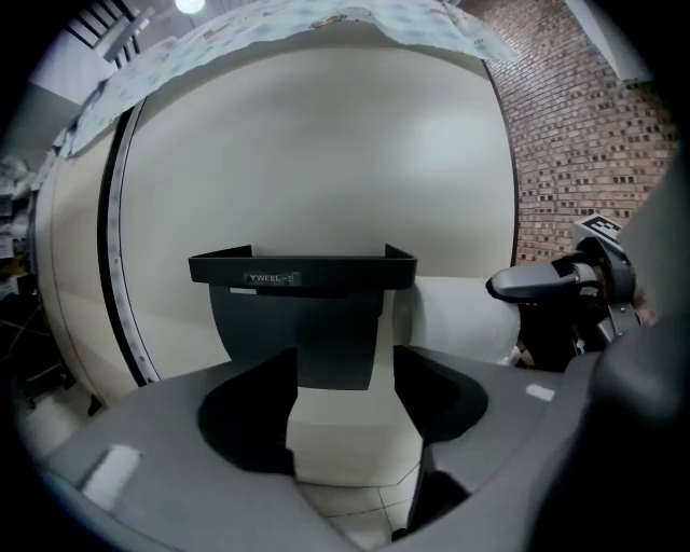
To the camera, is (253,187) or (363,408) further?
(363,408)

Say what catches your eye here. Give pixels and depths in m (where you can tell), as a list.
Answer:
- roll (458, 314)
- holder (303, 271): 0.097 m

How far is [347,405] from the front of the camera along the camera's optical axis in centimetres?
24.8

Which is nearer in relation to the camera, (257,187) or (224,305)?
(224,305)

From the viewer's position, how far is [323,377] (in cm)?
11.2

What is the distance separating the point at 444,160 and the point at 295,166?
0.639 feet

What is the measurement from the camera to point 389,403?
0.246 m

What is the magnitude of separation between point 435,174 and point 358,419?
0.435 meters

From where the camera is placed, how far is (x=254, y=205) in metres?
0.187

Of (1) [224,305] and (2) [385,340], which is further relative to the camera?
(2) [385,340]

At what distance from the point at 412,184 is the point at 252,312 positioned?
21.6cm

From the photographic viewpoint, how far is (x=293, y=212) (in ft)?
0.620

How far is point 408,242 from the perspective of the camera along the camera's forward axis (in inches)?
7.64

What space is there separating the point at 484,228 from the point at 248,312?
0.968 feet

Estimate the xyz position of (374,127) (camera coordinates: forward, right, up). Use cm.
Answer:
(16.5, 3.6, 18.7)

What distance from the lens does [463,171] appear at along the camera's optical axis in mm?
173

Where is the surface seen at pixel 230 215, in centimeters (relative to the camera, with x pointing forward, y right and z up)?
(19.0, -16.0, 8.1)

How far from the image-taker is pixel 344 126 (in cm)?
16.6
